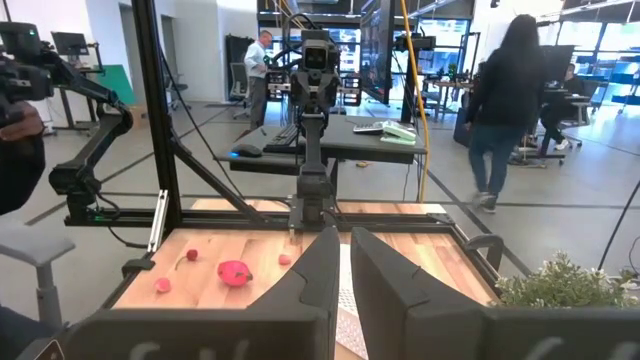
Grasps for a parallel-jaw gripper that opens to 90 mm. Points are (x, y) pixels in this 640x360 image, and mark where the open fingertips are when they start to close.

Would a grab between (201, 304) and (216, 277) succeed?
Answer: No

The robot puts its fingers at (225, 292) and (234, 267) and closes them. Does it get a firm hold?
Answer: Yes

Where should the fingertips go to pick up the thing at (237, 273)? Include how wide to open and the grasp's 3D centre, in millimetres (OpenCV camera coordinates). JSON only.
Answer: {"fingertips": [[213, 277], [256, 278]], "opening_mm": 87, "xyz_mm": [-162, 188, 639]}

